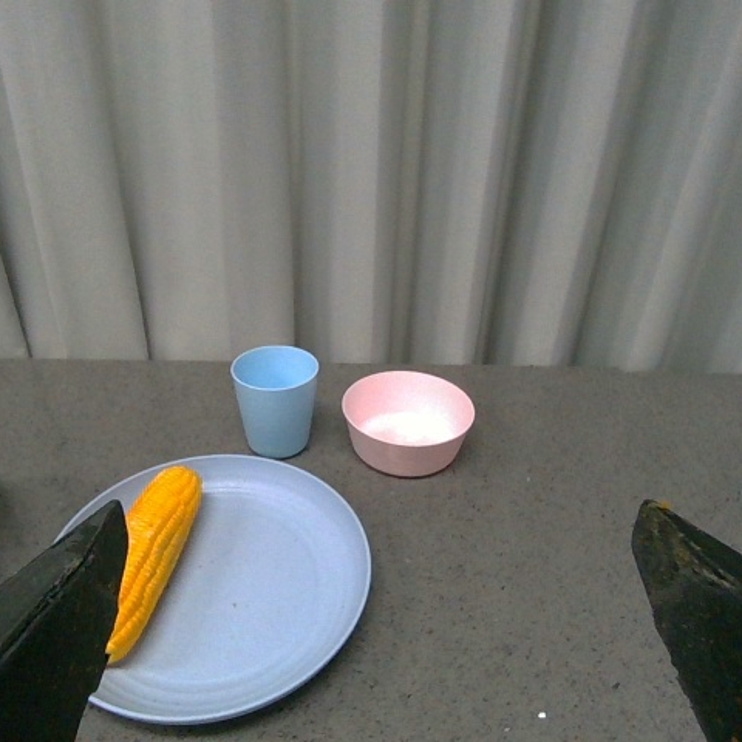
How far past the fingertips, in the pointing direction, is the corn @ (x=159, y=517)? around 9.8in
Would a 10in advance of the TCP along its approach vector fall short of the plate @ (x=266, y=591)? no
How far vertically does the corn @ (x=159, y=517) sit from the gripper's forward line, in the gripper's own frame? 9.1in down
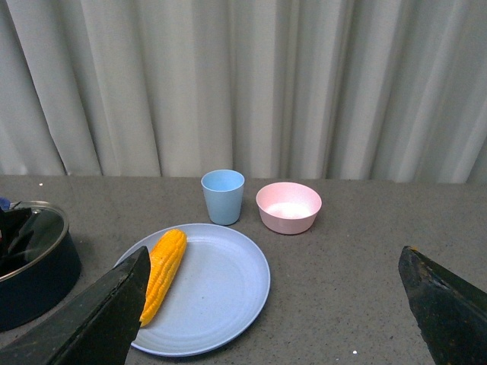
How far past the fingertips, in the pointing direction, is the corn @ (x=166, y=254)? around 9.7in
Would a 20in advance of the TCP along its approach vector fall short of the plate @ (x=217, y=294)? no
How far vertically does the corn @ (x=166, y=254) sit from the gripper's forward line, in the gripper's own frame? 9.0in down
